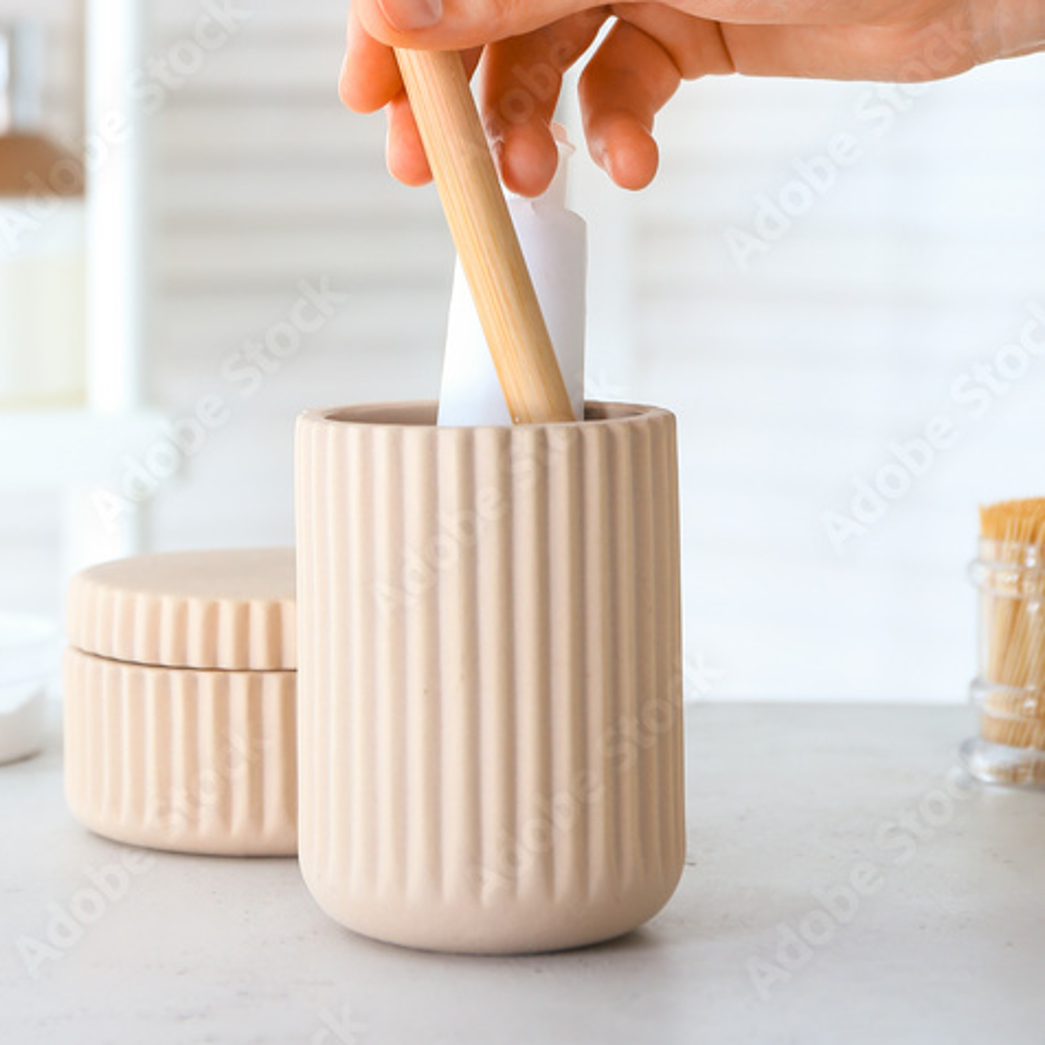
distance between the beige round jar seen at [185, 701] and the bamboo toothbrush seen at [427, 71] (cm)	15
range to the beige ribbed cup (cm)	64
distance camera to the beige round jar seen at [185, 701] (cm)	71
